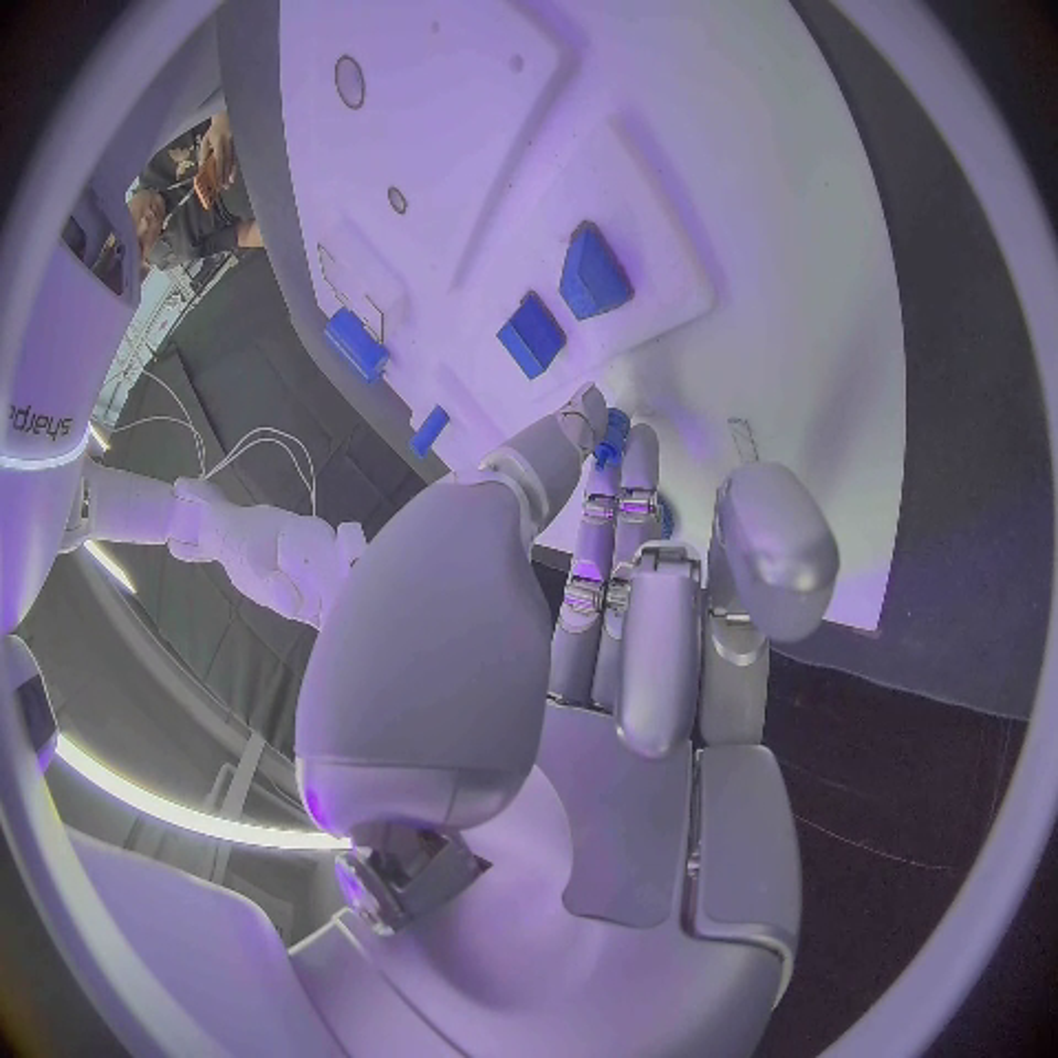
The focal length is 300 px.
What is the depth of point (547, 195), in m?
0.072
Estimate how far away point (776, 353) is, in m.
0.069
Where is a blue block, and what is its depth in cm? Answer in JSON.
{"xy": [594, 281], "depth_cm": 7.5}
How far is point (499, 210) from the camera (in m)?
0.086
